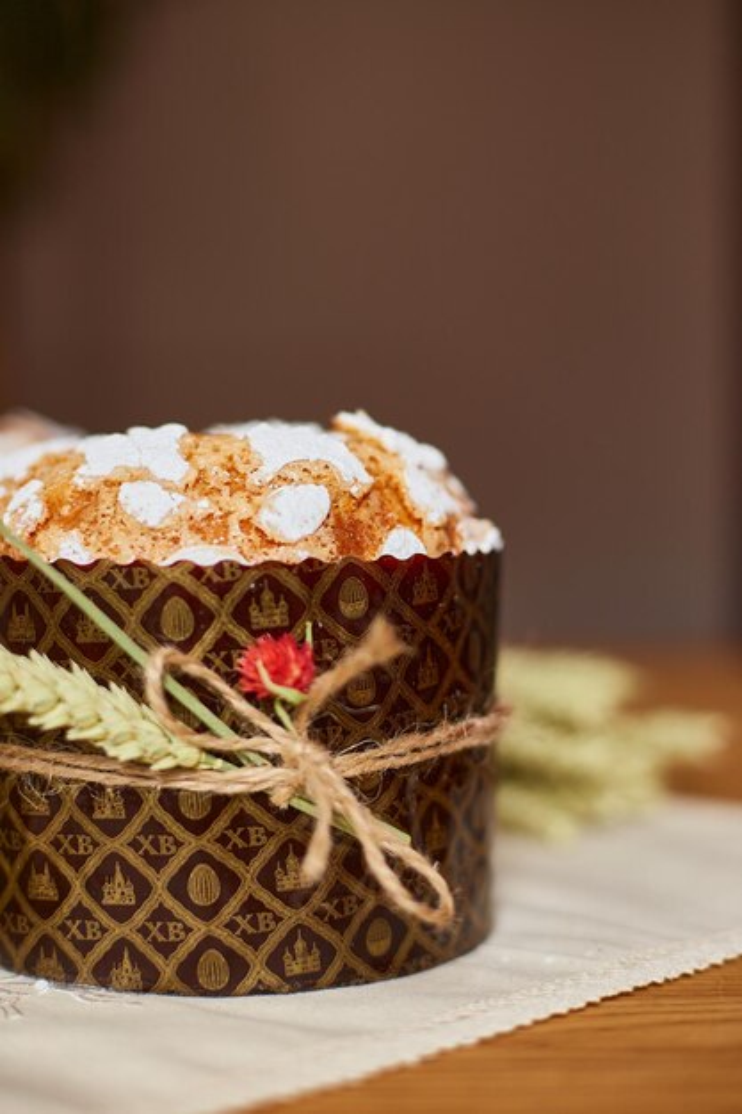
* **the twine bow length:** 9.4 centimeters
* **width across the red flower decoration:** 1.9 centimeters
